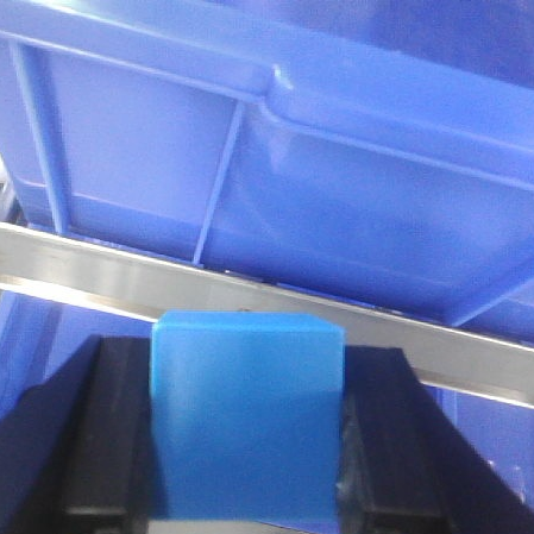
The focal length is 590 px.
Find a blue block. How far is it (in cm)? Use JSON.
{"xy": [246, 385], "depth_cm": 9.9}
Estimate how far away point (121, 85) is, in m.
0.186
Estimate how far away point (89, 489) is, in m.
0.079
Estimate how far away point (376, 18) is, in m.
0.416
